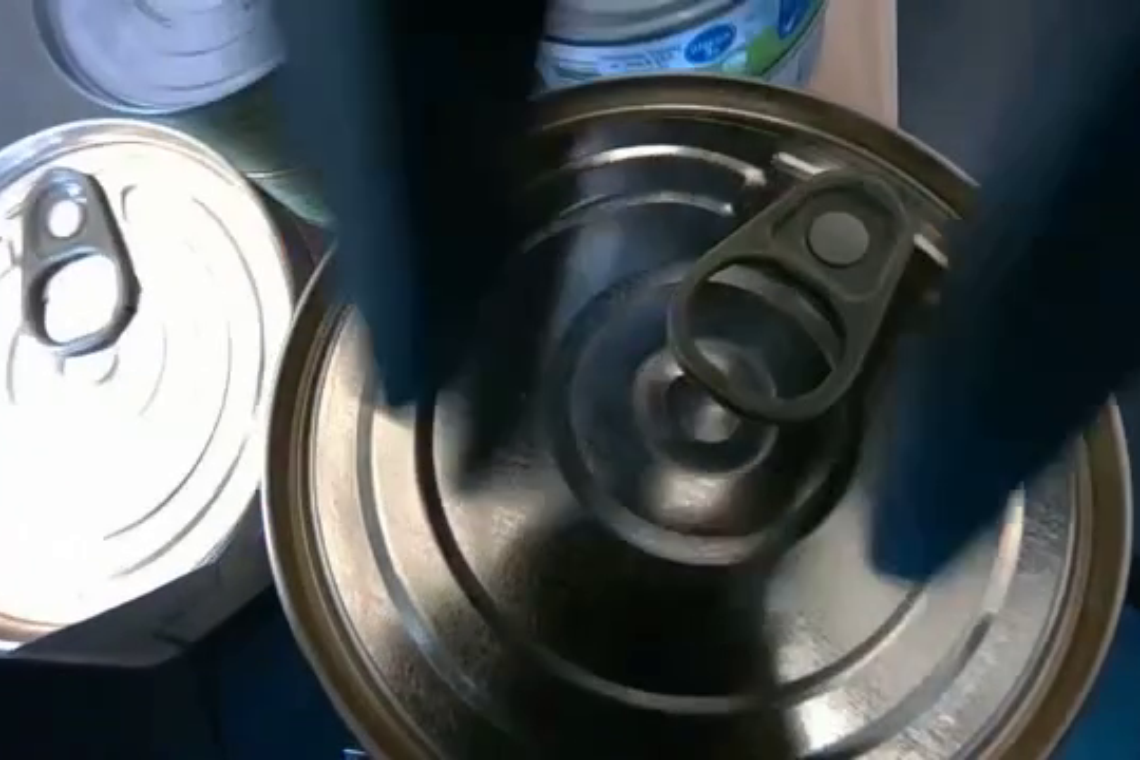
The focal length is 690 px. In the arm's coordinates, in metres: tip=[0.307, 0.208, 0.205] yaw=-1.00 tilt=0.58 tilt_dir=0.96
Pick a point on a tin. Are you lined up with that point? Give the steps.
Tin: at (596, 592)
Spot straight below the gripper: (662, 506)
Error right in the image ~ -0.001 m
Error up in the image ~ -0.009 m
Image right, in the arm's axes = (cos(yaw), sin(yaw)) = (cos(-1.00), sin(-1.00)) = (0.540, -0.841)
Image up, in the arm's axes = (-sin(yaw), cos(yaw)) = (0.841, 0.540)
Move = error right * image right + error up * image up = -0.001 * (0.540, -0.841) + (-0.009) * (0.841, 0.540) = (-0.008, -0.004) m
Target = tip + move = (0.307, 0.208) + (-0.008, -0.004) = (0.299, 0.204) m
Distance to move = sqrt((-0.008)**2 + (-0.004)**2) = 0.009 m
Lined up (within 0.02 m)? 0.009 < 0.02, so yes
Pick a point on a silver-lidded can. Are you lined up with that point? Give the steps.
Silver-lidded can: at (108, 275)
Spot straight below the gripper: (662, 506)
Error right in the image ~ -0.089 m
Error up in the image ~ 0.038 m
Image right, in the arm's axes = (cos(yaw), sin(yaw)) = (cos(-1.00), sin(-1.00)) = (0.540, -0.841)
Image up, in the arm's axes = (-sin(yaw), cos(yaw)) = (0.841, 0.540)
Move = error right * image right + error up * image up = -0.089 * (0.540, -0.841) + 0.038 * (0.841, 0.540) = (-0.016, 0.095) m
Target = tip + move = (0.307, 0.208) + (-0.016, 0.095) = (0.291, 0.303) m
Distance to move = sqrt((-0.016)**2 + 0.095**2) = 0.096 m
Lined up (within 0.02 m)? 0.096 >= 0.02, so no
